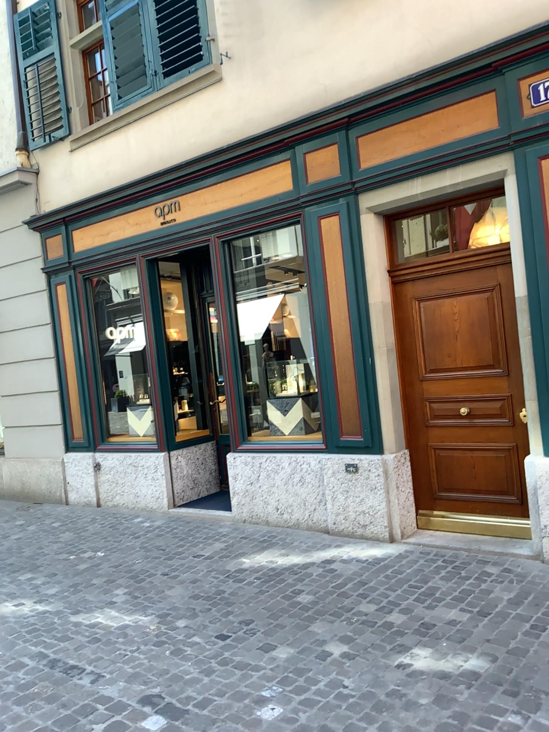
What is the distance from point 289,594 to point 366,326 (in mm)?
2127

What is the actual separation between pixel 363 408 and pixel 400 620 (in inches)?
73.0

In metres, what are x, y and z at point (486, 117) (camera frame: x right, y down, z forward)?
(1.46, -1.71, 4.22)

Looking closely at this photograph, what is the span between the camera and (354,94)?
473 centimetres

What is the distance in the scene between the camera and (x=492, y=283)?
4.60 m

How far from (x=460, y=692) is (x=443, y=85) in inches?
151

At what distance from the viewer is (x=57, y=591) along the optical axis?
4.44 meters

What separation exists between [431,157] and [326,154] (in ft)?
2.95

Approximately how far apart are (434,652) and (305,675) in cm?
68

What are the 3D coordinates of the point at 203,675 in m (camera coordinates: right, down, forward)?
(-0.37, 1.58, 3.11)

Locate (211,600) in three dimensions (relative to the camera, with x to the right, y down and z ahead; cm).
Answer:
(-42, 156, 403)

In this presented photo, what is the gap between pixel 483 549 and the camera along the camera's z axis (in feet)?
14.8

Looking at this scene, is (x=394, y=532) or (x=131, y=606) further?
(x=394, y=532)

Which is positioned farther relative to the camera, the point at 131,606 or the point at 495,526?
the point at 495,526

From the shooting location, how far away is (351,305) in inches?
196

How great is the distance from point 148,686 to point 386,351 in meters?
2.96

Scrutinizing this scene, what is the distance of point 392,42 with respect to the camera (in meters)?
4.59

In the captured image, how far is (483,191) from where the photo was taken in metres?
4.34

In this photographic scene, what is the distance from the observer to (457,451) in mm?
4871

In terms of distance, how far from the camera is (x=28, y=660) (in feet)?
11.2
